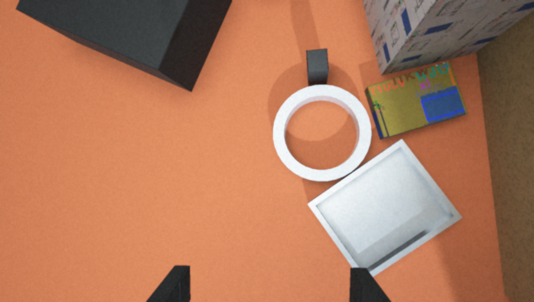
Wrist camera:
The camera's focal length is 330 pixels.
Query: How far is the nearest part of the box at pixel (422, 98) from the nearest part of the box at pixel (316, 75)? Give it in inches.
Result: 1.6 in
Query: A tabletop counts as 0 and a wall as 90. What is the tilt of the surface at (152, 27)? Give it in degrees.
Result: 0 degrees
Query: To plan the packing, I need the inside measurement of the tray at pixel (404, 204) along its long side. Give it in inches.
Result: 4.0 in
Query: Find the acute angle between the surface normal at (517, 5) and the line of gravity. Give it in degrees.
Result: 90 degrees
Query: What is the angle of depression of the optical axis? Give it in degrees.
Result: 82 degrees
